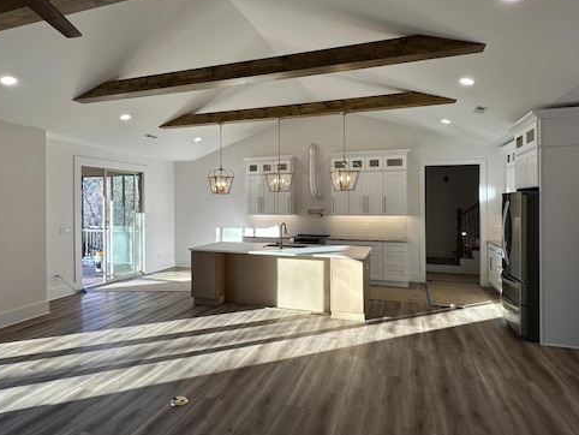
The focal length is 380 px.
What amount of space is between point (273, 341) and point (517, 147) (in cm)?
402

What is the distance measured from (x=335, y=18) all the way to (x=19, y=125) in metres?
4.43

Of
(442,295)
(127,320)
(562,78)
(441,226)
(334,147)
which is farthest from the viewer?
(441,226)

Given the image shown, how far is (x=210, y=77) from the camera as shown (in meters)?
4.41

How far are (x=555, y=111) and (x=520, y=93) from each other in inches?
21.3

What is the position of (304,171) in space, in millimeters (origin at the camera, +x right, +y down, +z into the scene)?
(315, -1023, 8302)

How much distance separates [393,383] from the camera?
133 inches

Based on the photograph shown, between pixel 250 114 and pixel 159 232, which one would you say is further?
pixel 159 232

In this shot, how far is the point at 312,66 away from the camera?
4.06 m

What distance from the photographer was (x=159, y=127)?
6802mm

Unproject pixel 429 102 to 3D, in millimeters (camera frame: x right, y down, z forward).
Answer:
(1959, -1621, 5369)

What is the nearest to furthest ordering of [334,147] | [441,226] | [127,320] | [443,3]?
[443,3]
[127,320]
[334,147]
[441,226]

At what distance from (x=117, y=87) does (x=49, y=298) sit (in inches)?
145

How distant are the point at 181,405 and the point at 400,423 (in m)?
1.63

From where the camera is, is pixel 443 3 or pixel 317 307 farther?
pixel 317 307

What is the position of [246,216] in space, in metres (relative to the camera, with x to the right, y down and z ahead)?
(-1.02, -0.02, 8.90)

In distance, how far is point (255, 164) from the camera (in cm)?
841

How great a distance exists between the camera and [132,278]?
7942mm

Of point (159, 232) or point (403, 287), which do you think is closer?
point (403, 287)

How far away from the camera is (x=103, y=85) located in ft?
15.5

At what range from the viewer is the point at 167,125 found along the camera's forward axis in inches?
268

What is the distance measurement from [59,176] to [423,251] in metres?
6.76

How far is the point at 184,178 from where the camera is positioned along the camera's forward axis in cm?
934
